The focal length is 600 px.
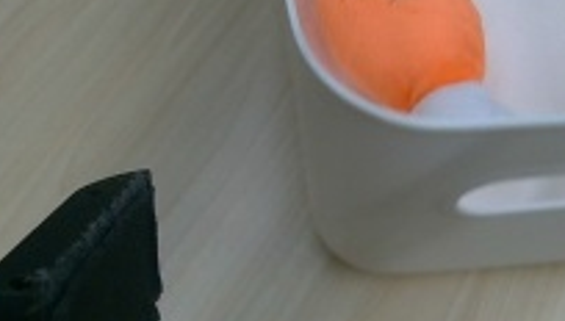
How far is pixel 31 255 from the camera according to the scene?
0.072m

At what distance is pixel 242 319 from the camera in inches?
10.51

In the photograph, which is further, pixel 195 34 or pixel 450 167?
pixel 195 34

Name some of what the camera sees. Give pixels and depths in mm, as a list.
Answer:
- orange toy (394, 9): 265 mm

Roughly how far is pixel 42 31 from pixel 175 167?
117mm

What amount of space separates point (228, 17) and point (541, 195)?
19.2 cm

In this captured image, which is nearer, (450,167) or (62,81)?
(450,167)

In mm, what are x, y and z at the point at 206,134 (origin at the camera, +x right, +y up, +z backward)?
(-38, 13, -309)

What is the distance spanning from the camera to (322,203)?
0.746 feet

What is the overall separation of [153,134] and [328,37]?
0.101 metres

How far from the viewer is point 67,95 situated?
32.3 cm

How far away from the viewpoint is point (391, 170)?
171 millimetres

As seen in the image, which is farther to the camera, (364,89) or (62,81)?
(62,81)

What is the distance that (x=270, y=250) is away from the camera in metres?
0.280

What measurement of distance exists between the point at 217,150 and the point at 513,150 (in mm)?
176

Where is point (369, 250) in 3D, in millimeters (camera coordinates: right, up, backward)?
(35, -36, -240)

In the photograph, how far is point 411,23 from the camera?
261 millimetres

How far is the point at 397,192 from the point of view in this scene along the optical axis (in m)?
0.184
